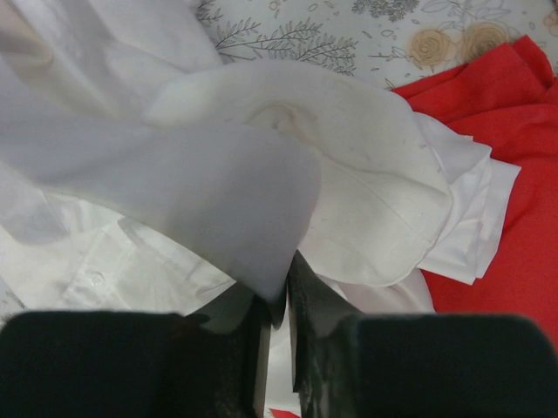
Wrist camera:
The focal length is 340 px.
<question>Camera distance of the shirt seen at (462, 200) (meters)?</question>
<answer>0.191</answer>
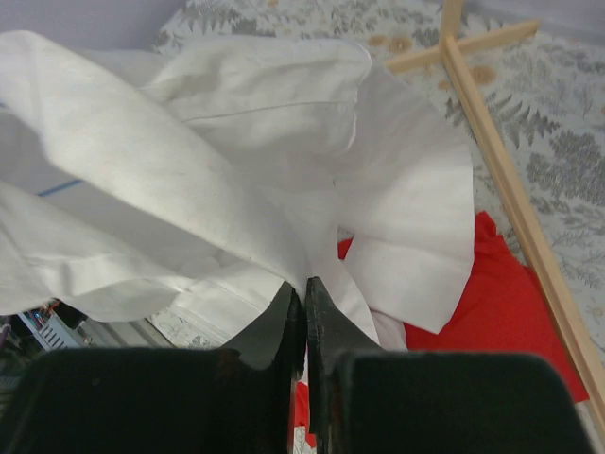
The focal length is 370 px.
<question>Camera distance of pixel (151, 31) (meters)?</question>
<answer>0.811</answer>
